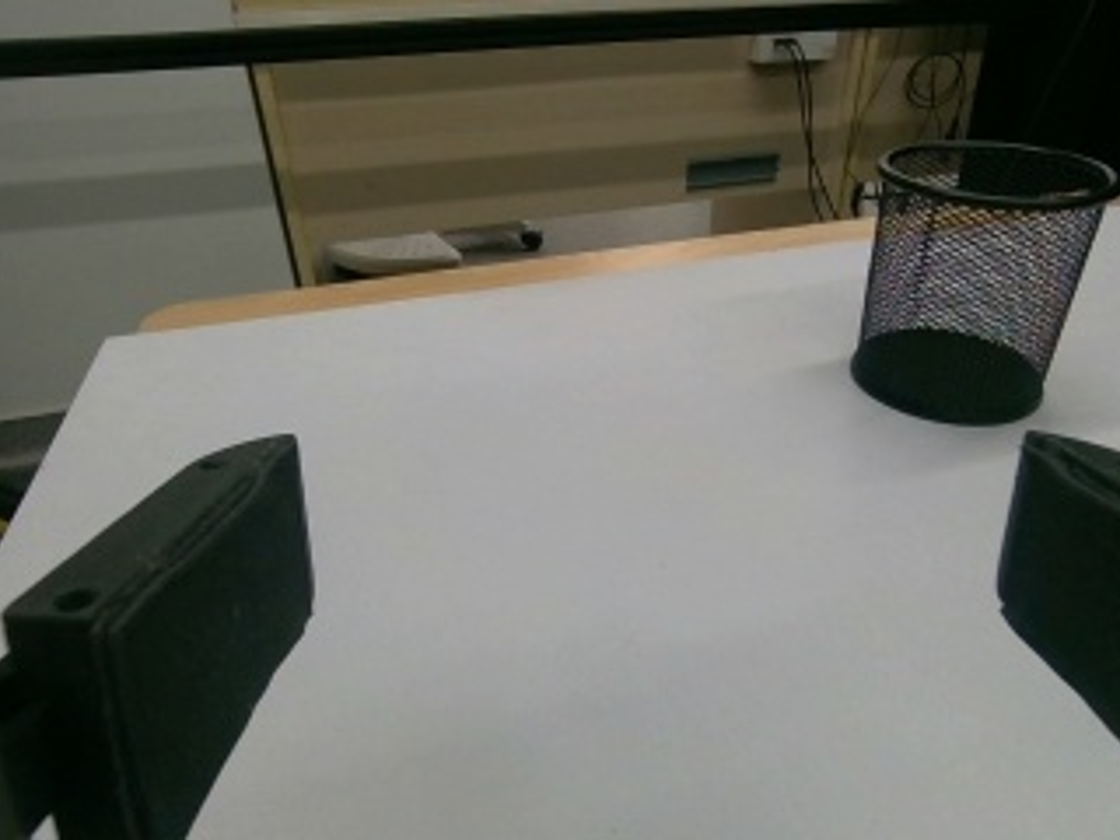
- depth reading for the cup at column 978, row 278: 11.6 inches.
- the cup at column 978, row 278 measured length: 5.0 inches.
